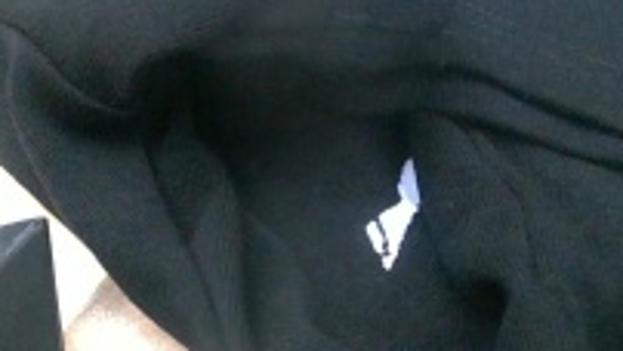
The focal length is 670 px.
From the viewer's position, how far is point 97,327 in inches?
3.54

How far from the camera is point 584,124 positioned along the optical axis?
0.112 m

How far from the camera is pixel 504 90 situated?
118 mm

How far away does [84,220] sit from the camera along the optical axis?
9.2 cm

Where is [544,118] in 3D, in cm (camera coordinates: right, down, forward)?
(3.8, -0.9, 11.3)

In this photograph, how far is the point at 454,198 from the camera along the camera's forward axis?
10.2cm

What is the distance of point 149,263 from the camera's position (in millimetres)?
90

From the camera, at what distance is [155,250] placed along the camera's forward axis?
0.090 m

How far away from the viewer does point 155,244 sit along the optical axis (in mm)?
91

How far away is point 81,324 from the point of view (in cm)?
9.0
